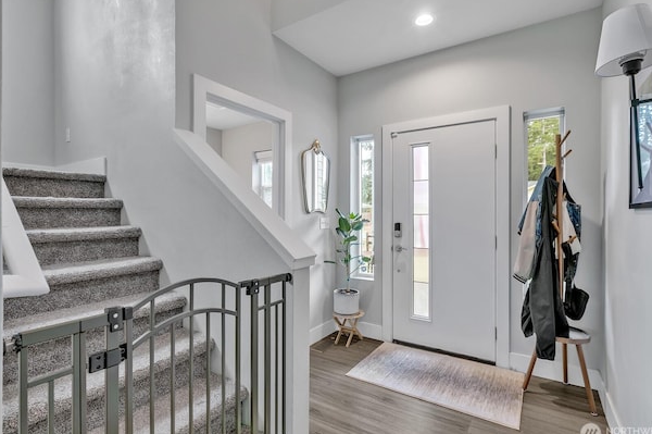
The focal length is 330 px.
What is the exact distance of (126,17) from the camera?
242 cm

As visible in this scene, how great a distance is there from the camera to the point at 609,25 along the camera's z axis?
3.95 ft

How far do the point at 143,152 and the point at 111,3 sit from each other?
4.16 ft

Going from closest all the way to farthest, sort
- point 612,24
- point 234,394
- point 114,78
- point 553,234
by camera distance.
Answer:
point 612,24
point 234,394
point 553,234
point 114,78

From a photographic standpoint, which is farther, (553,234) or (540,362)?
(540,362)

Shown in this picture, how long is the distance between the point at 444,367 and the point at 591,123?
2.16 meters

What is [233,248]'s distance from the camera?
1.78 metres

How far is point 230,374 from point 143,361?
1.51 feet

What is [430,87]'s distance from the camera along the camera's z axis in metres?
3.04

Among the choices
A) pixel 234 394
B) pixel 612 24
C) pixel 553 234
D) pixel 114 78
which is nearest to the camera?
pixel 612 24

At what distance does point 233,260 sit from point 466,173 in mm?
2124

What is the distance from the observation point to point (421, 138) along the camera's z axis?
3.08 metres

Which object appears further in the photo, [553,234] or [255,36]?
[255,36]

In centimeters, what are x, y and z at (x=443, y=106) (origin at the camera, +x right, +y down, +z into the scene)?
(107, -100, 298)

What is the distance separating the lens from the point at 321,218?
3.38 metres

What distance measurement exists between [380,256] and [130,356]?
2.52 m

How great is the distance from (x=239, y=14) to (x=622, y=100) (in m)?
2.56

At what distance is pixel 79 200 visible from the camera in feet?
7.25

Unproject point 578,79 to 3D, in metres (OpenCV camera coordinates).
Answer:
(1.88, -1.02, 2.42)

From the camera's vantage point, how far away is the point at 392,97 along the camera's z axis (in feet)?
10.7

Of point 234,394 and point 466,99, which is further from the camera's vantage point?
point 466,99

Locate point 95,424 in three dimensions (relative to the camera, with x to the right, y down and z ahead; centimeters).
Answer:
(-93, 84, 135)

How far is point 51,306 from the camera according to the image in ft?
5.44
